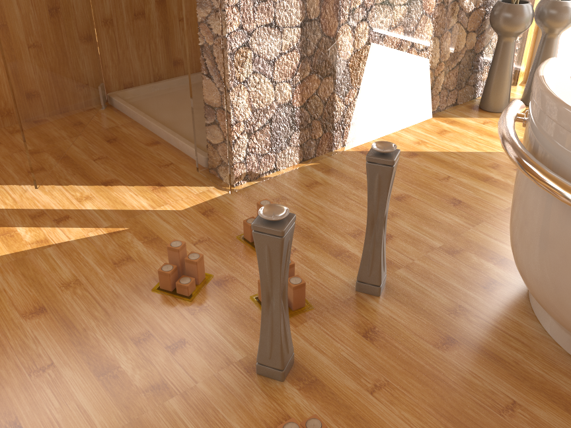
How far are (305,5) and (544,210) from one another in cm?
123

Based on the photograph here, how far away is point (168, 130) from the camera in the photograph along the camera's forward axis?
272 cm

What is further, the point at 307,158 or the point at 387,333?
the point at 307,158

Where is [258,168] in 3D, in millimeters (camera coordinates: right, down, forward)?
(-110, -182, 2349)

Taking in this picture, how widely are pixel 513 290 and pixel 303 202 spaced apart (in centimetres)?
83

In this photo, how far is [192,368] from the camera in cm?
153

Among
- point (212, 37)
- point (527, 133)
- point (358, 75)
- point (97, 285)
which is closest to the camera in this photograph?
point (527, 133)

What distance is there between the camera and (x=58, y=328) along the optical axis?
1656 mm

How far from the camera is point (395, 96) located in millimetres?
2717

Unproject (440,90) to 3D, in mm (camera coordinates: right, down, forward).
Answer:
(774, -619, 2925)

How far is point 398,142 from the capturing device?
2725mm

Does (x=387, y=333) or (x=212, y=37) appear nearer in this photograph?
(x=387, y=333)

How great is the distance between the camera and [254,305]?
5.71 feet

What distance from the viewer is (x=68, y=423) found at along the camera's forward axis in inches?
54.4

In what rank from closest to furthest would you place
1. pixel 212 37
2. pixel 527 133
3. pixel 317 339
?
pixel 527 133
pixel 317 339
pixel 212 37

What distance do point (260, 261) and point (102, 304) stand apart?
66 cm

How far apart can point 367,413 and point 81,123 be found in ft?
6.55

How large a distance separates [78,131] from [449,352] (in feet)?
6.44

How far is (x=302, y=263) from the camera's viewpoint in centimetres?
192

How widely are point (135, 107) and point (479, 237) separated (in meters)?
1.82

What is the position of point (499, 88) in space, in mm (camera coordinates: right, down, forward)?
(1085, -636, 2975)

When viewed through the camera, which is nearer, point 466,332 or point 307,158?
point 466,332

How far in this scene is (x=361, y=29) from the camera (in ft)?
7.86
